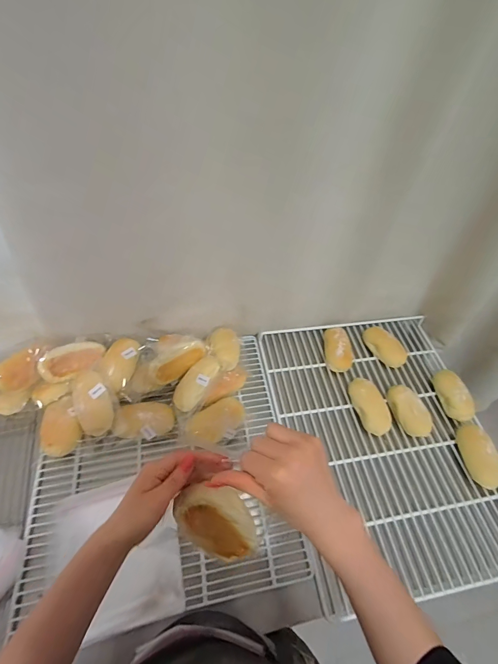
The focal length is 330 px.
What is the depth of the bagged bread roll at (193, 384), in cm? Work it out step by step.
Endpoints: (213, 356), (178, 411)
Actual span ≈ 14.2 cm
Span in the image = √((213 - 178)² + (411 - 356)²) = 65 px
Depth = focal length · actual span / span in the image = 330 · 14.2 / 65 = 72.1 cm
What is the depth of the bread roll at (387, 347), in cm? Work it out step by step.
Endpoints: (365, 329), (404, 364)
Actual span ≈ 14.0 cm
Span in the image = √((404 - 365)² + (364 - 329)²) = 52 px
Depth = focal length · actual span / span in the image = 330 · 14.0 / 52 = 88.8 cm
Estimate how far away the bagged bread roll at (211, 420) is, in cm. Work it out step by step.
Endpoints: (186, 435), (242, 404)
Actual span ≈ 14.0 cm
Span in the image = √((242 - 186)² + (435 - 404)²) = 64 px
Depth = focal length · actual span / span in the image = 330 · 14.0 / 64 = 72.2 cm
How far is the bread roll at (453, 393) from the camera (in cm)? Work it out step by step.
Endpoints: (441, 370), (467, 421)
Actual span ≈ 14.2 cm
Span in the image = √((467 - 441)² + (421 - 370)²) = 57 px
Depth = focal length · actual span / span in the image = 330 · 14.2 / 57 = 82.2 cm
